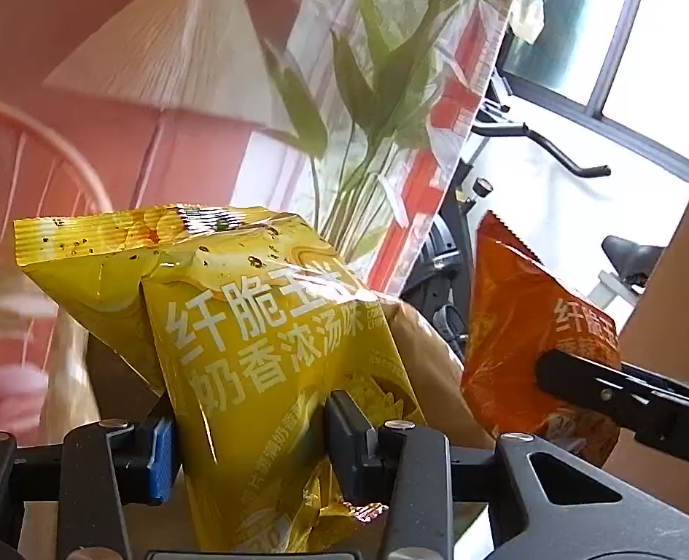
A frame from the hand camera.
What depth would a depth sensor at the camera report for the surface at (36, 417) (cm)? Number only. 52.1
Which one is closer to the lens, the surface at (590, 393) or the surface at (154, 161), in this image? surface at (590, 393)
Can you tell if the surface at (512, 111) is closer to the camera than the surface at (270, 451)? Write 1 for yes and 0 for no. 0
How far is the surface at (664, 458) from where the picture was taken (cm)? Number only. 61.6
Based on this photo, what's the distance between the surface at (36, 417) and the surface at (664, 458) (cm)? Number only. 79.0
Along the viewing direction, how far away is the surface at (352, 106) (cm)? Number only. 60.4
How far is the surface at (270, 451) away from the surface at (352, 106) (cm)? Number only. 53.9
